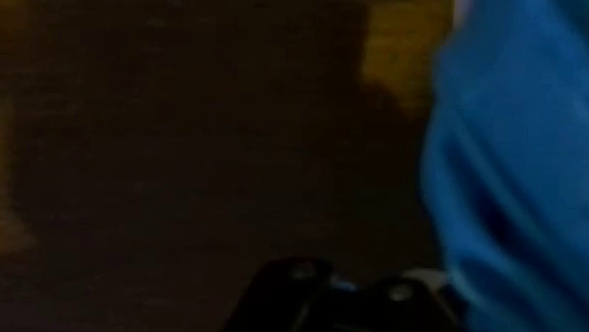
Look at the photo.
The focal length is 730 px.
> Estimate, in the real 3D scene, the distance from the point at 348,235 to the point at 323,242. A rough figure will do. Don't use digits.
Seven millimetres.
> How far apart, point to point, are the point at 342,51 and the point at 576,306? A rough figure will do. Don't use digits.
Eighty millimetres.
> Is the point at 348,235 at less than 100 millimetres from the camera? Answer yes or no.
No.
> Given the point at 576,306 and the point at 342,51, return the one closer to the camera.
The point at 576,306.
> Checking: how far is the point at 397,37 from my camera right now? A rough figure will do. Don't use digits.
One hundred fifty millimetres.
